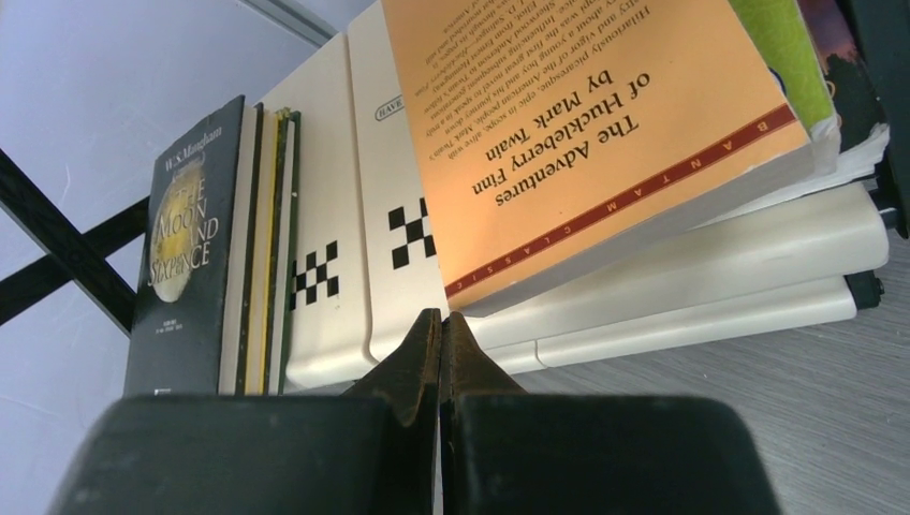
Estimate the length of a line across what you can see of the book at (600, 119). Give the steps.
Physical span ≈ 11.2 cm
Edge pixels: (417, 161), (776, 81)
Apparent span = √((776 − 417)² + (161 − 81)²) = 368 px
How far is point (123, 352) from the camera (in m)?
0.60
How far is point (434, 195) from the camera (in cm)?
16.9
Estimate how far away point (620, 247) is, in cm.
13.1
